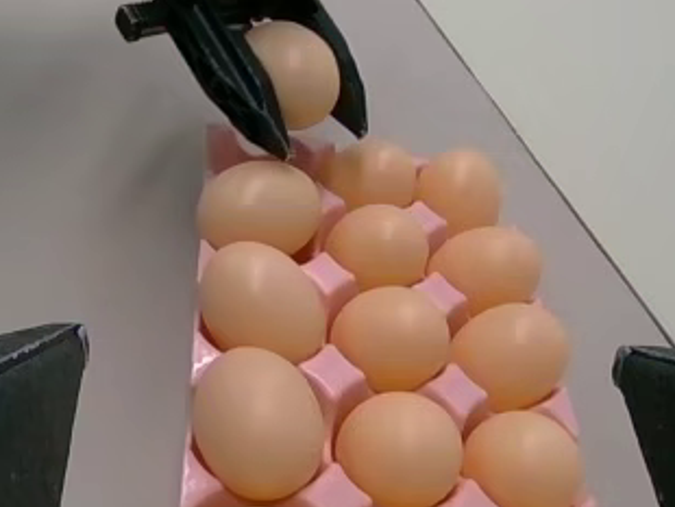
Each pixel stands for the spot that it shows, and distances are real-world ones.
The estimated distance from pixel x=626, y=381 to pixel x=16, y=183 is 307 mm.
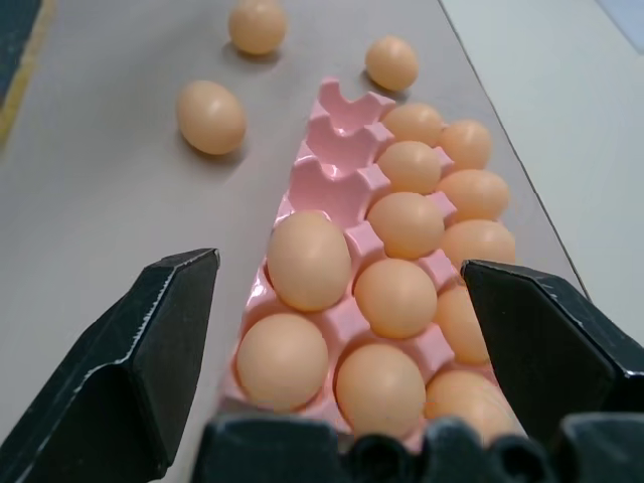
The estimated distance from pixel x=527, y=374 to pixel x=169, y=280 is 70 mm.
